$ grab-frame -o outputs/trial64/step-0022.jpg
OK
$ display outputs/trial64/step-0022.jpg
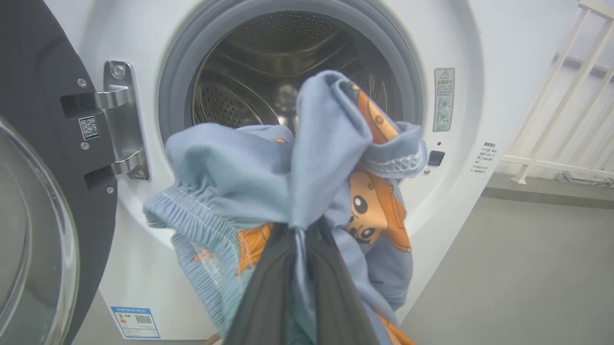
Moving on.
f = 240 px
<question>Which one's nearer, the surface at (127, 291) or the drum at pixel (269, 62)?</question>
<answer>Looks like the surface at (127, 291).</answer>
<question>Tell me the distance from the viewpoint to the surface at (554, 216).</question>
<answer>About 50.9 inches from the camera.</answer>
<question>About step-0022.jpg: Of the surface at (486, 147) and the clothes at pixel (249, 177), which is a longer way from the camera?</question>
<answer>The surface at (486, 147) is the farther one.</answer>
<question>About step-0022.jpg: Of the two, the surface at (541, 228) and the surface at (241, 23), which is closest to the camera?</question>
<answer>The surface at (241, 23) is closest.</answer>
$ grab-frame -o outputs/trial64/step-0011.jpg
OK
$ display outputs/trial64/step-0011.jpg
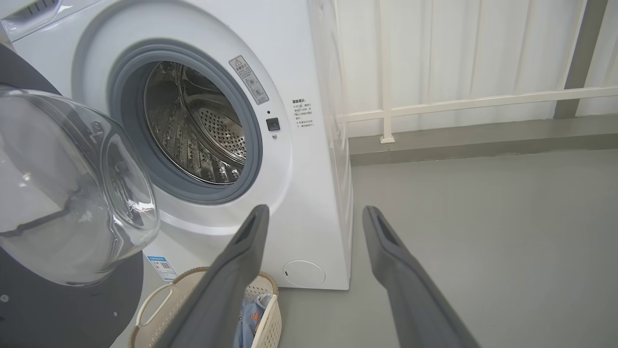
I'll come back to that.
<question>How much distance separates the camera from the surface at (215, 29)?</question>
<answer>Approximately 14.6 inches.</answer>
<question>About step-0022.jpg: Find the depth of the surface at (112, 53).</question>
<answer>Its depth is about 9.2 inches.</answer>
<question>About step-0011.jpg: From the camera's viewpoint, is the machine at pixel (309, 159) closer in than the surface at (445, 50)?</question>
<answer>yes</answer>
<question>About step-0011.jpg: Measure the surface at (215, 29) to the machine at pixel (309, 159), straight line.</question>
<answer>About 10.1 inches apart.</answer>
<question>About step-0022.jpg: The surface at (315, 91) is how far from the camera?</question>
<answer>3.2 inches or so.</answer>
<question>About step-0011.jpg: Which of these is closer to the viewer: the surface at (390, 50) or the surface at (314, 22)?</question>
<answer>It looks like the surface at (314, 22) is nearer.</answer>
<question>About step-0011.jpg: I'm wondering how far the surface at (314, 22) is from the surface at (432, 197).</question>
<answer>They're about 32.2 inches apart.</answer>
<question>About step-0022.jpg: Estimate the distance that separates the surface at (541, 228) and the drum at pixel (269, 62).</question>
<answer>Somewhere around 59.7 inches.</answer>
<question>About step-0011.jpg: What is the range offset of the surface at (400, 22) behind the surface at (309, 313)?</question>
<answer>Approximately 18.5 inches.</answer>
